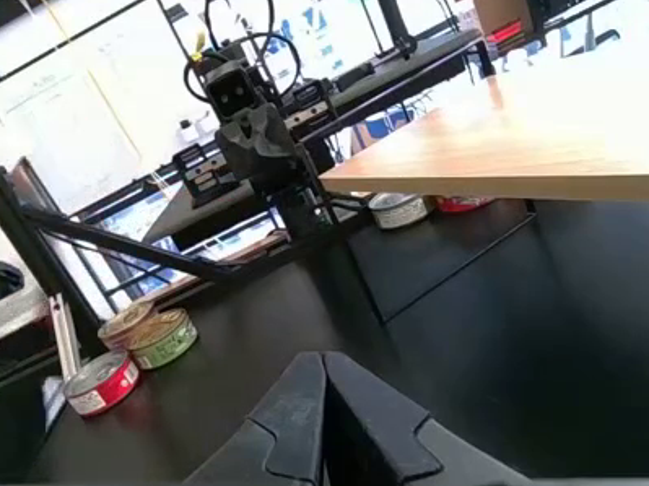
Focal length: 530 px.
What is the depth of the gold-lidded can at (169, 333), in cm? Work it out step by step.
Real size ≈ 8.0 cm
Edge pixels: (134, 357), (190, 320)
Size in the image = √((190 - 134)² + (357 - 320)²) = 67 px
Depth = focal length × real size / size in the image = 530 × 8.0 / 67 = 63.3 cm
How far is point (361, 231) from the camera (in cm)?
72.1
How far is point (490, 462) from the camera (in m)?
0.063
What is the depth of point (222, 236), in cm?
115.7
